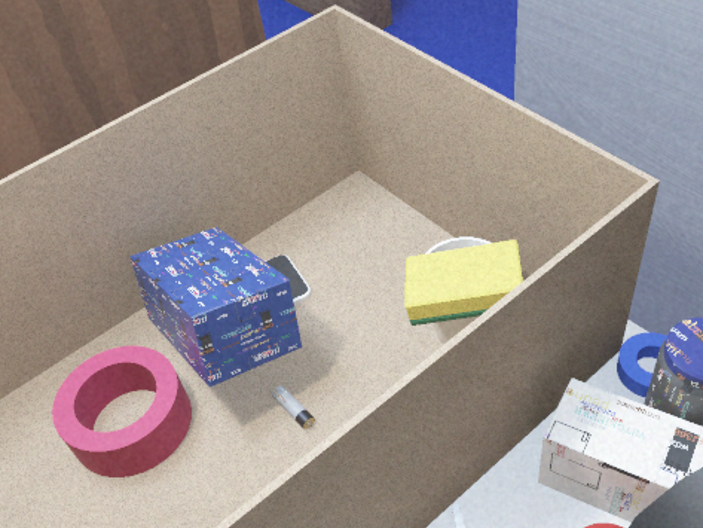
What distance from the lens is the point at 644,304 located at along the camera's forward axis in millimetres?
1278

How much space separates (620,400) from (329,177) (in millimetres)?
460

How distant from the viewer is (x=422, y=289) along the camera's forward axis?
0.684 metres

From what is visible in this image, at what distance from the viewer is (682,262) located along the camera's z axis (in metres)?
1.158

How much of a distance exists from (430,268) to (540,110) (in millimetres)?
607

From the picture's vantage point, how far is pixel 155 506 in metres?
0.707

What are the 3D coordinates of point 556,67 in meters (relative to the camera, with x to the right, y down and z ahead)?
(0.296, -0.283, 1.137)

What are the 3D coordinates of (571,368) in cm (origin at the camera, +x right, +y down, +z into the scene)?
(19.7, 9.3, 69.3)

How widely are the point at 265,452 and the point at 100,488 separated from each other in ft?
0.498

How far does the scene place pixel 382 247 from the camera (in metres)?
0.890

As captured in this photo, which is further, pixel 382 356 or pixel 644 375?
pixel 382 356

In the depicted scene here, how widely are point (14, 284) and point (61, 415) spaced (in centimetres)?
13.0

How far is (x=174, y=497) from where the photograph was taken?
0.711 m

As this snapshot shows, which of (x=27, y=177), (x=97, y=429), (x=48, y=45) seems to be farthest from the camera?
(x=48, y=45)

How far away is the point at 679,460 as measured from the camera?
1.940ft

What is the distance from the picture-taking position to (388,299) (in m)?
0.837

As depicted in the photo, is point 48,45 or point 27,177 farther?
point 48,45
